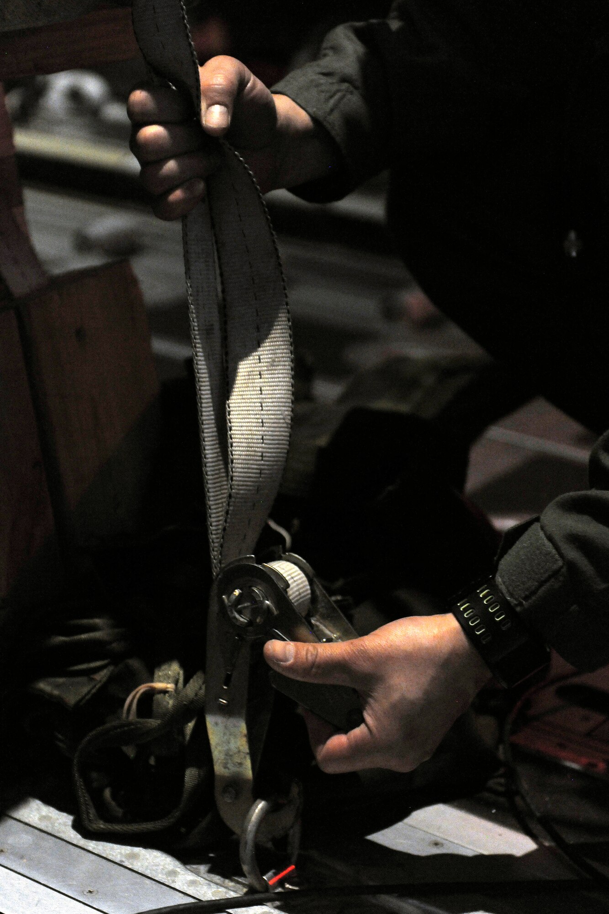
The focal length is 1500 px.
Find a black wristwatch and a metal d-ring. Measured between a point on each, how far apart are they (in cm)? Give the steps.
Black wristwatch: pixel (499, 633), depth ~ 98.1 cm
Metal d-ring: pixel (251, 843), depth ~ 100.9 cm
Gap across the image ~ 21.8 cm
Depth gap = 100.9 - 98.1 = 2.8 cm
Total distance = sqrt(gap across the image**2 + depth gap**2) = sqrt(21.8**2 + 2.8**2) = 22.0 cm
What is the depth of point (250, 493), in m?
1.052
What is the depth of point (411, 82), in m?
1.233
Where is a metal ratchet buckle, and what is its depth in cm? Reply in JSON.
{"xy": [254, 684], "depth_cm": 104.9}
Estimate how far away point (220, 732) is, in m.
1.038
